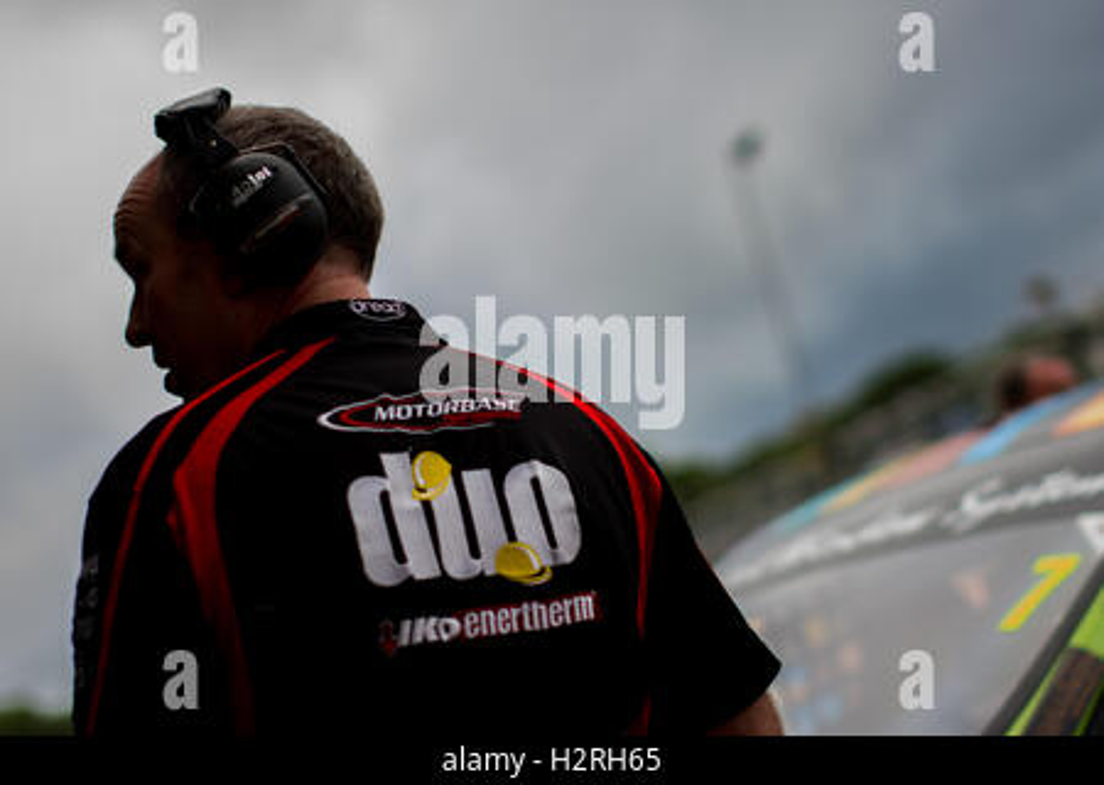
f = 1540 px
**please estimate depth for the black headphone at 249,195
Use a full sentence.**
The black headphone at 249,195 is at a depth of 1.21 metres.

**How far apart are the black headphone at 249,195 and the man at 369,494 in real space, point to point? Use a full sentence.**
A string stretched from the black headphone at 249,195 to the man at 369,494 would measure 0.27 metres.

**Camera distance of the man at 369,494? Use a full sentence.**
The z-distance from the camera to the man at 369,494 is 1.10 metres.

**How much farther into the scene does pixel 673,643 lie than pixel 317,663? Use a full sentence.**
How much farther pixel 673,643 is than pixel 317,663 from the camera: 0.17 metres.

